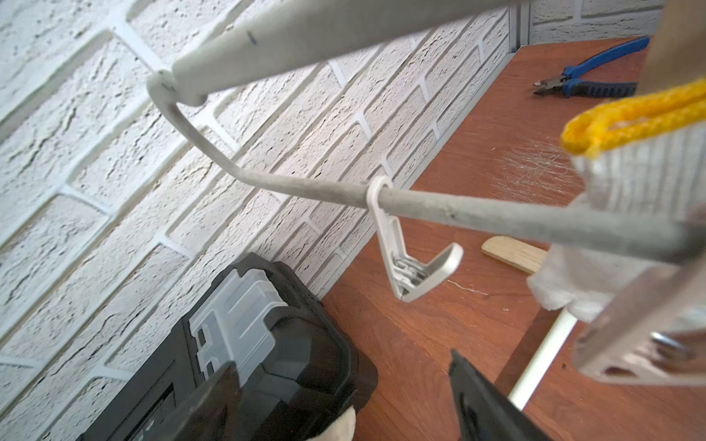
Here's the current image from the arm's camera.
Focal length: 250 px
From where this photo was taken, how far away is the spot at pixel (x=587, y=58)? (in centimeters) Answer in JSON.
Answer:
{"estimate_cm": 43.5}
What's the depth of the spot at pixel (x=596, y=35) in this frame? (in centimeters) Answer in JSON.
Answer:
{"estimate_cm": 47.1}
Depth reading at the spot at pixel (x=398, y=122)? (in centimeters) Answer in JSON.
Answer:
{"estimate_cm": 45.2}
